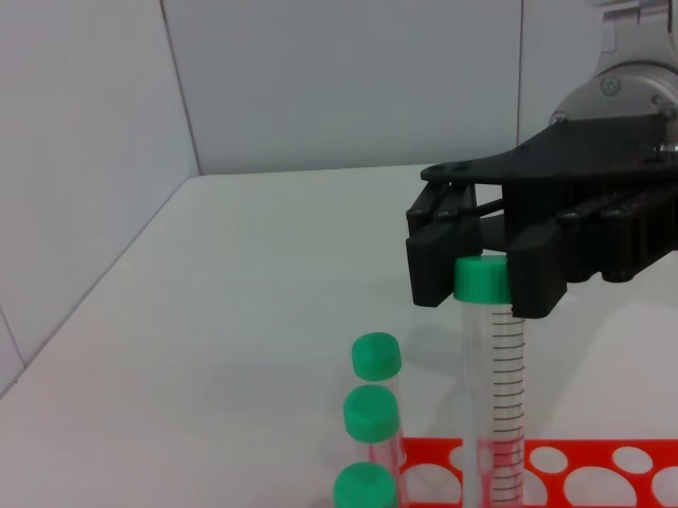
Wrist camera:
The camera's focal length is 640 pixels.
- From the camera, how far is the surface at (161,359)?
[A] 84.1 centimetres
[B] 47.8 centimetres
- B
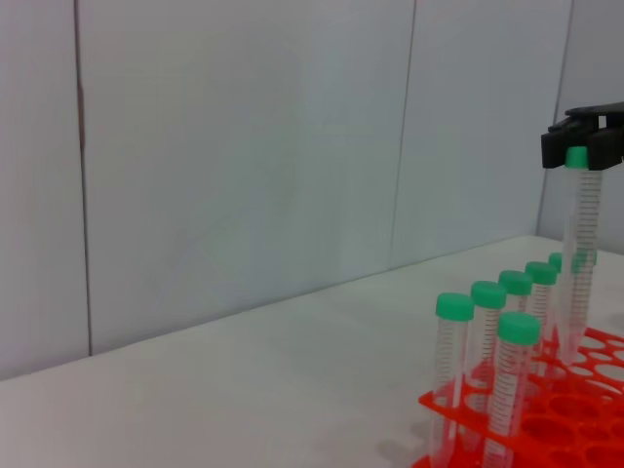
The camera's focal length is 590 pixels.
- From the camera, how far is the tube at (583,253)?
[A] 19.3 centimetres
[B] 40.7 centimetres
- B
